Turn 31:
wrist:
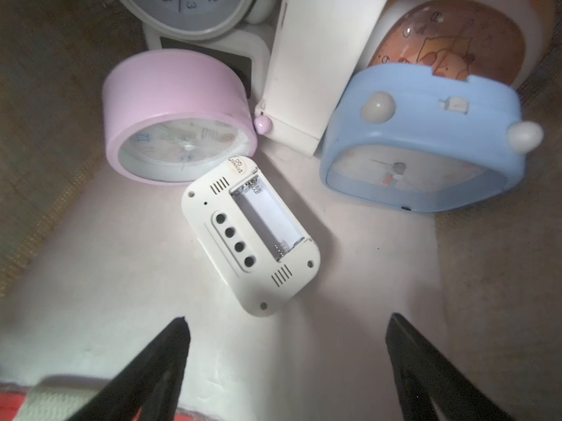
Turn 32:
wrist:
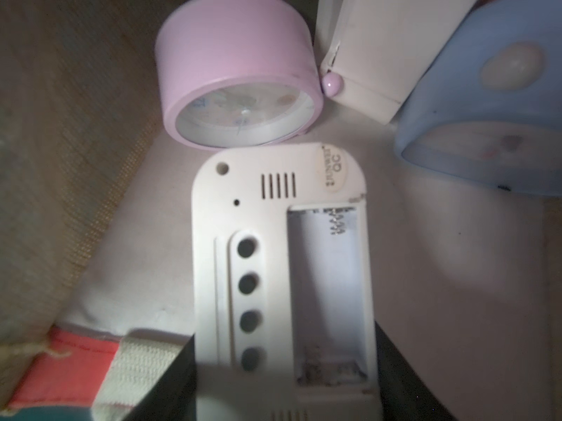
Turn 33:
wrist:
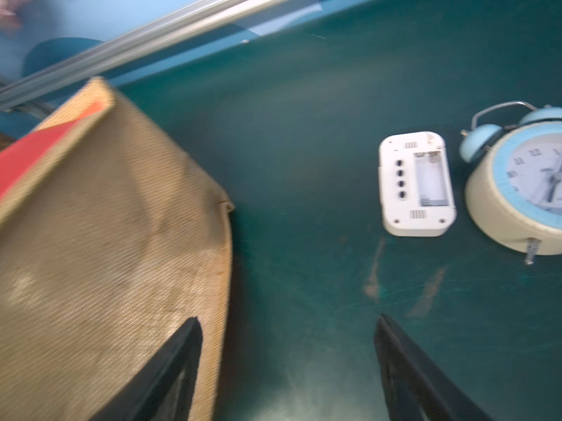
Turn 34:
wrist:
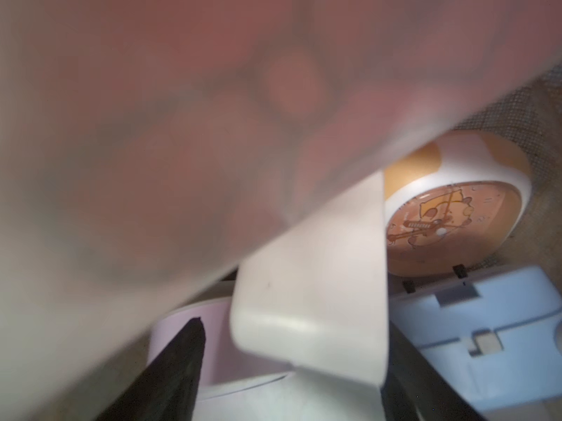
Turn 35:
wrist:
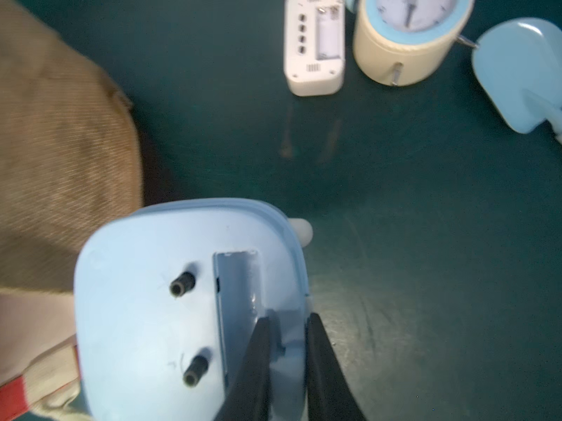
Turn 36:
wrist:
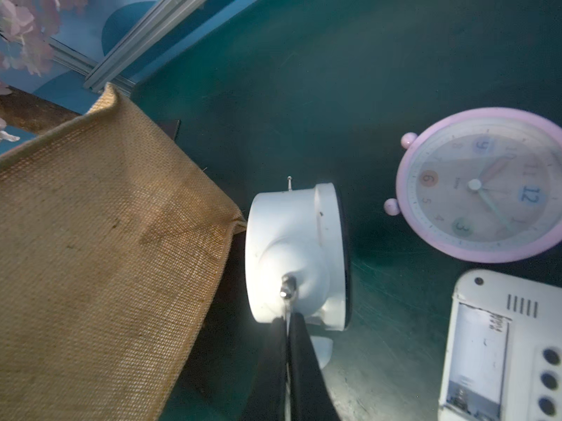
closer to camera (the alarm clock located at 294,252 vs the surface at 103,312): The alarm clock located at 294,252
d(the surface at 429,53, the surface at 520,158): 11.9 cm
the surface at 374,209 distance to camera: 19.8 cm
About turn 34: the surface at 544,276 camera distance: 10.1 cm
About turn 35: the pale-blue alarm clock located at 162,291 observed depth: 9.8 cm
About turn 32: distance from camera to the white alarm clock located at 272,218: 6.7 cm
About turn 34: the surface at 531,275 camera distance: 10.1 cm
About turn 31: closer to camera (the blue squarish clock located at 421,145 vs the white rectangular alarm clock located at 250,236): The blue squarish clock
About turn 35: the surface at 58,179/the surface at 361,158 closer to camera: The surface at 58,179
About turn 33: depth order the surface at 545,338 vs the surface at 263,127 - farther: The surface at 263,127
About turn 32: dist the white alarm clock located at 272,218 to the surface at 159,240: 9.5 cm
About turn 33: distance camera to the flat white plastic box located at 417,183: 21.0 cm
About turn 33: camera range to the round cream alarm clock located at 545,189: 16.5 cm
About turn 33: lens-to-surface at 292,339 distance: 23.4 cm
